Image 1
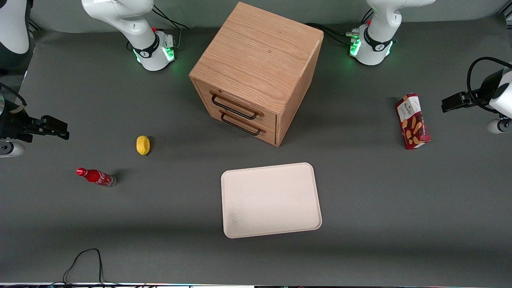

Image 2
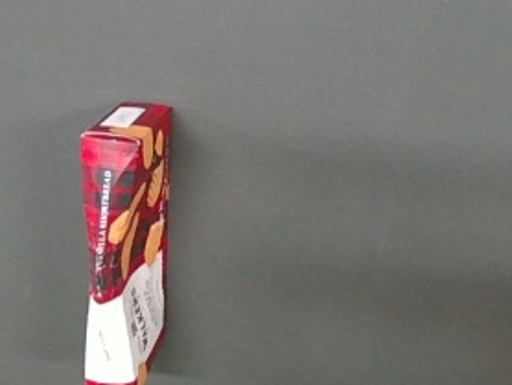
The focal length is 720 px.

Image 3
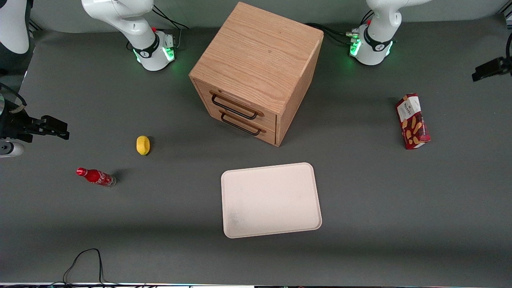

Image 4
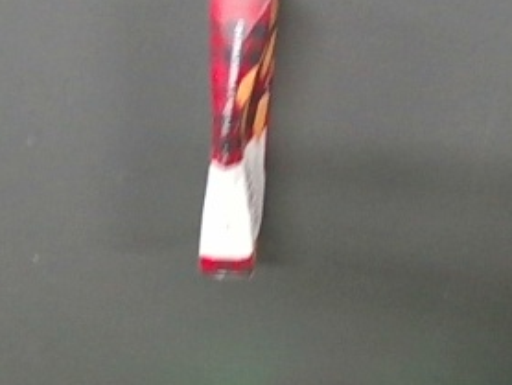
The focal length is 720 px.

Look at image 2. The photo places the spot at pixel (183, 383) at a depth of 66 centimetres.
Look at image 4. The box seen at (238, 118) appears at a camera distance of 48 centimetres.
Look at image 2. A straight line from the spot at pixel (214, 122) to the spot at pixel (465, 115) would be 20 centimetres long.
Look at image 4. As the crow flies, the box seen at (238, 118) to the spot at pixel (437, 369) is 35 centimetres.
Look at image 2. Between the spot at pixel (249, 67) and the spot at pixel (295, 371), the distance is 28 centimetres.
